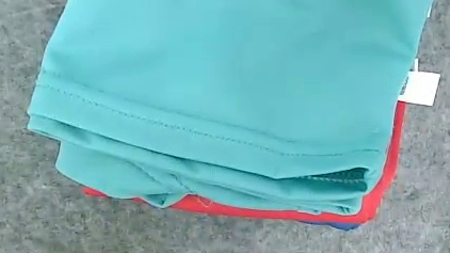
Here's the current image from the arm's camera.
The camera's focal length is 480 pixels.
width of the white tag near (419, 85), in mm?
The white tag near (419, 85) is approximately 12 mm in width.

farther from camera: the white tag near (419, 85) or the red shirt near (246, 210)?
Between the red shirt near (246, 210) and the white tag near (419, 85), the one that lies farther from the camera is the red shirt.

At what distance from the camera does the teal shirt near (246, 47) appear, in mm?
The distance between the lens and the teal shirt near (246, 47) is 191 mm.

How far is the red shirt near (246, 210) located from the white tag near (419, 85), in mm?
The white tag near (419, 85) lies at a distance from the red shirt near (246, 210) of about 93 mm.

